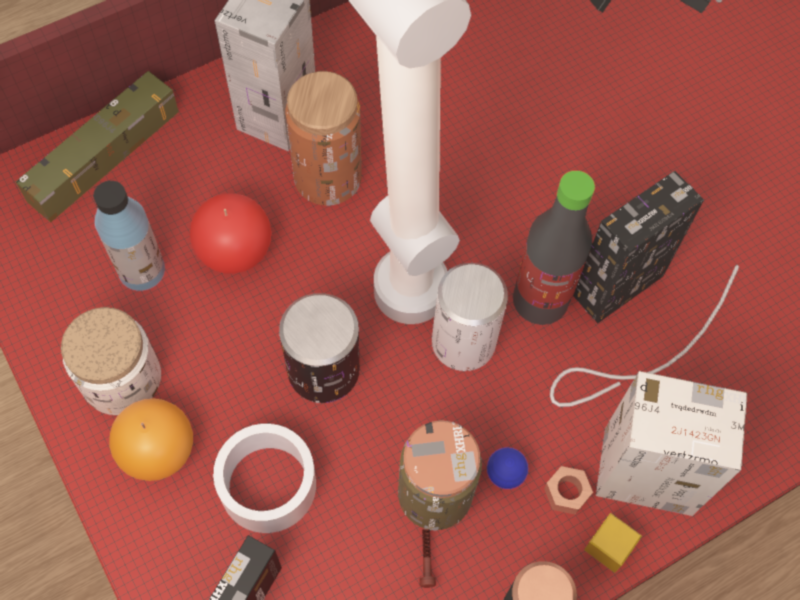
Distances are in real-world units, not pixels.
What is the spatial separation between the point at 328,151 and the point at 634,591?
903 mm

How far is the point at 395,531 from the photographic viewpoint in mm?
1049

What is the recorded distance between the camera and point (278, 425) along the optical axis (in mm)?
1042

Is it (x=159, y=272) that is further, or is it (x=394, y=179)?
(x=159, y=272)

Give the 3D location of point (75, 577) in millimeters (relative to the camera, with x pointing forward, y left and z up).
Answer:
(1630, 484, -414)

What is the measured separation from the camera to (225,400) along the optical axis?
43.40 inches

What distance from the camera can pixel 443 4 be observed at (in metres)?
0.697

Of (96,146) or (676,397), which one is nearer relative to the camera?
(676,397)

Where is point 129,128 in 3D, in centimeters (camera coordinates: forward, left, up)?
(119.1, 29.5, 18.7)

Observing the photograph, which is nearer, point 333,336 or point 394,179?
point 394,179

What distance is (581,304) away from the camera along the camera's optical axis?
115.3cm

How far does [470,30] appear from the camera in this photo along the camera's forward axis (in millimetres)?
1308

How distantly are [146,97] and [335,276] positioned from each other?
0.958 feet

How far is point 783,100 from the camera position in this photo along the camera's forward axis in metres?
1.274

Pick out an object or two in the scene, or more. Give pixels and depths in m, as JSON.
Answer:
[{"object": "can", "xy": [468, 316], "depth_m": 1.013}, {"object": "bottle", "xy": [127, 237], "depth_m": 1.053}]

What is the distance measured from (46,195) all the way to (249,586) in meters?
0.477

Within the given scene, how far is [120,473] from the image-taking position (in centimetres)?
106.8

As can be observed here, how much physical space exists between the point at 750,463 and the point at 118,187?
2.202 ft
